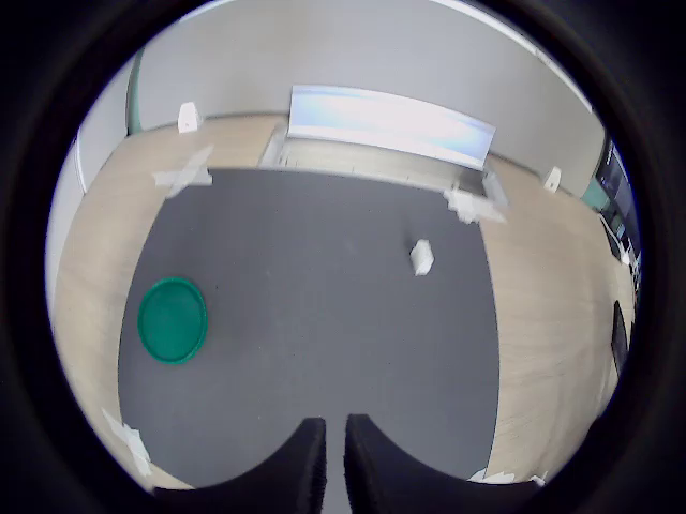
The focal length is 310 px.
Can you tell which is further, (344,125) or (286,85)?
(344,125)

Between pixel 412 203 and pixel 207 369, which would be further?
pixel 412 203

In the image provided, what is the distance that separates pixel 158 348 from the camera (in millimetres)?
211

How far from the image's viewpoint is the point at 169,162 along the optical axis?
0.339 meters

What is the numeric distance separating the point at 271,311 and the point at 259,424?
0.340 ft

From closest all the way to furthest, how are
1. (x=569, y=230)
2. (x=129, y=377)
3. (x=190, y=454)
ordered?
(x=190, y=454), (x=129, y=377), (x=569, y=230)

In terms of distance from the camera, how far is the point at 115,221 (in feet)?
0.902

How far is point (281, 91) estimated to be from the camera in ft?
1.166

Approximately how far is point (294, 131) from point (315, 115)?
4.2cm

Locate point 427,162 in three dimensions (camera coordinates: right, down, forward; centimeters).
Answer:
(12.5, -16.0, 43.2)

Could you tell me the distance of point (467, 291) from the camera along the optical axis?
286mm

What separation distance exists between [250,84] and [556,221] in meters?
0.548

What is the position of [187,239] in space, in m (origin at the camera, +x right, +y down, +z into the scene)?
(-0.167, -0.028, 0.276)

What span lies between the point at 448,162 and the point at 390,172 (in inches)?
3.81

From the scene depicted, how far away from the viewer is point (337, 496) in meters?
0.169

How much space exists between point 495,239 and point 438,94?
22.0cm

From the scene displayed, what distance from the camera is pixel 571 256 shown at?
0.348 metres

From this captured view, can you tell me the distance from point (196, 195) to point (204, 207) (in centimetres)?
2.6

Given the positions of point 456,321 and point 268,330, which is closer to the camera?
point 268,330

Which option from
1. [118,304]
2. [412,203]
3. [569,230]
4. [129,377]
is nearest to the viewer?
[129,377]

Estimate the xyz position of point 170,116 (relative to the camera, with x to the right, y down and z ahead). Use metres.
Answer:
(-0.312, -0.267, 0.358)

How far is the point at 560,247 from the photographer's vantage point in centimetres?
35.0

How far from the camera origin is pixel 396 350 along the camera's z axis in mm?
247
